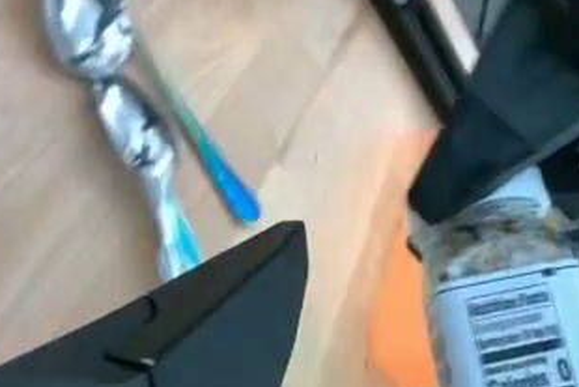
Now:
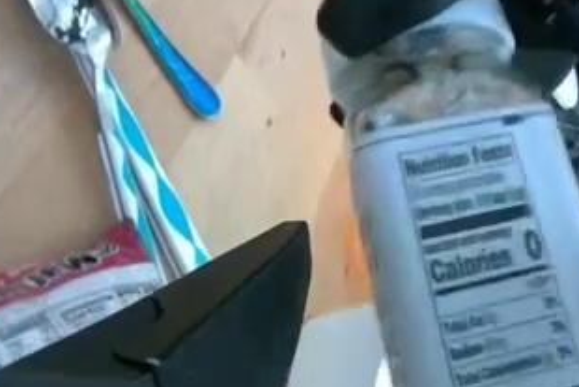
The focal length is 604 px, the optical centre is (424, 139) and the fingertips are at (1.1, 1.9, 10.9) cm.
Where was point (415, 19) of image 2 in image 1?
[478, 196]
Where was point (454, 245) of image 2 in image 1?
[506, 369]
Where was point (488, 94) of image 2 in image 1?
[531, 252]
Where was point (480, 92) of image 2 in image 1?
[526, 251]
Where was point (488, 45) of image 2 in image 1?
[531, 210]
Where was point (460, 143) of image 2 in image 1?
[511, 290]
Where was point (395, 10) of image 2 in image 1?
[464, 191]
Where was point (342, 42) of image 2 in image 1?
[425, 213]
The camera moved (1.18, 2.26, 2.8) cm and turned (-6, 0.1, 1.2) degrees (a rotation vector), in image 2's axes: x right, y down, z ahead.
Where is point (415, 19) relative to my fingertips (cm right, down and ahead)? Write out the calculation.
In image 1: (478, 196)
Lens distortion: small
With the camera's turn undone = (478, 196) rotated by (6, -0.1, -1.2) degrees = (477, 131)
Parallax in y = 131 − 19 = 112 px
Pixels from centre = 131 − 139 = -8 px
Depth = (focal length × move down − pixels from centre × move ahead) / parallax = (604 × 2.26 − (-8) × 2.8) / 112 = (1365.04 − (-22.4)) / 112 = 1387.44 / 112 = 12.4 cm
Right of the camera = (x − centre x) × depth / focal length = (415 − 424) × 12.4 / 604 = -0.2 cm
Down from the camera = (y − centre y) × depth / focal length = (19 − 139) × 12.4 / 604 = -2.5 cm
From the fingertips = (right, down, depth) − fingertips = (-0.2, -2.5, 12.4) − (1.1, 1.9, 10.9) = (-1.3, -4.4, 1.5) cm
Between the fingers? no
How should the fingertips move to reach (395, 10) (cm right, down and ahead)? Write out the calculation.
In image 1: (464, 191)
Lens distortion: small
With the camera's turn undone = (464, 191) rotated by (6, -0.1, -1.2) degrees = (463, 127)
Parallax in y = 127 − 10 = 117 px
Pixels from centre = 127 − 139 = -12 px
Depth = (focal length × move down − pixels from centre × move ahead) / parallax = (604 × 2.26 − (-12) × 2.8) / 117 = (1365.04 − (-33.6)) / 117 = 1398.64 / 117 = 12.0 cm
Right of the camera = (x − centre x) × depth / focal length = (395 − 424) × 12.0 / 604 = -0.6 cm
Down from the camera = (y − centre y) × depth / focal length = (10 − 139) × 12.0 / 604 = -2.6 cm
From the fingertips = (right, down, depth) − fingertips = (-0.6, -2.6, 12.0) − (1.1, 1.9, 10.9) = (-1.7, -4.5, 1.1) cm
Between the fingers? no
